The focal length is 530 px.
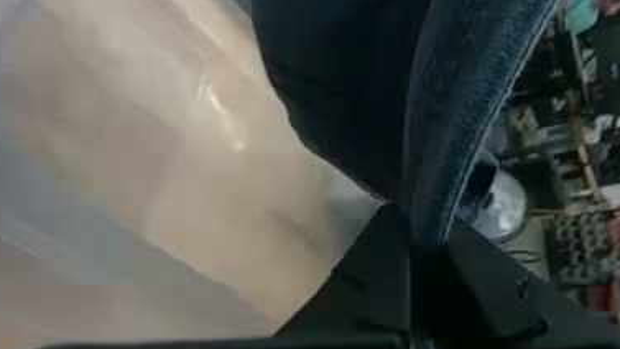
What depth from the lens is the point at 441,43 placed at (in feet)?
0.298

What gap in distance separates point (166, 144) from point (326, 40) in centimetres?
24.6

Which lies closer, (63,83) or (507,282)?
(507,282)

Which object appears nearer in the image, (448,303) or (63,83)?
(448,303)

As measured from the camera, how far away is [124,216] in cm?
31.2

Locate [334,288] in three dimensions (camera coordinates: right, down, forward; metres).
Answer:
(0.004, 0.015, 0.072)

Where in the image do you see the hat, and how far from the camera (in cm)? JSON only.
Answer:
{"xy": [387, 18], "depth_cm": 11.1}

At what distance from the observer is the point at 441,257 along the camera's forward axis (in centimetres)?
8.6

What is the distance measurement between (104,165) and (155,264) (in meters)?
0.064

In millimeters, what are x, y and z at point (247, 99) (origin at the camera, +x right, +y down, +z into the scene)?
(-48, -60, 429)

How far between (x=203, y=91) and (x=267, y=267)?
138 millimetres

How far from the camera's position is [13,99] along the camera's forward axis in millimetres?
270

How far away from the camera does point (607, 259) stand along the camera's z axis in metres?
4.207

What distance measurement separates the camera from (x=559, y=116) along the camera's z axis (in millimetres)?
4395

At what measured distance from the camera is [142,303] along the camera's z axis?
311 millimetres

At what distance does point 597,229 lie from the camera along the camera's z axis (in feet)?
13.986

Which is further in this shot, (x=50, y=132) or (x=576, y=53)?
(x=576, y=53)
